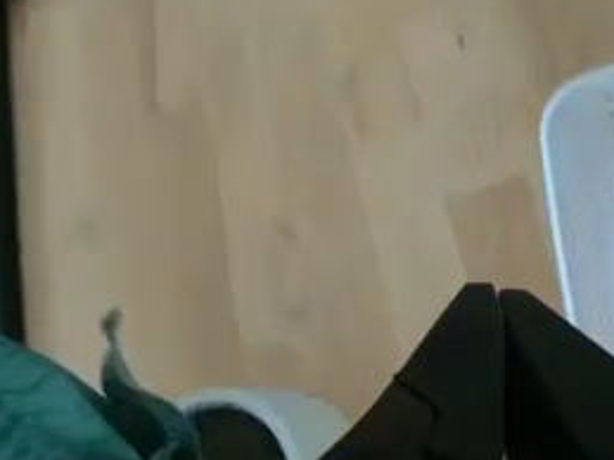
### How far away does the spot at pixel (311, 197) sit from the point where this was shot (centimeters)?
45.9cm

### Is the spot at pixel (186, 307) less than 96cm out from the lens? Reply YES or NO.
YES

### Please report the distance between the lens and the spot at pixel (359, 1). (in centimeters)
47.2cm

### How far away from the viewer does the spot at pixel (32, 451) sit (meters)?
0.316m

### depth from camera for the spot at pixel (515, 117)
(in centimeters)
40.8cm

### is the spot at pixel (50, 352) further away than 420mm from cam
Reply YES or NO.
YES

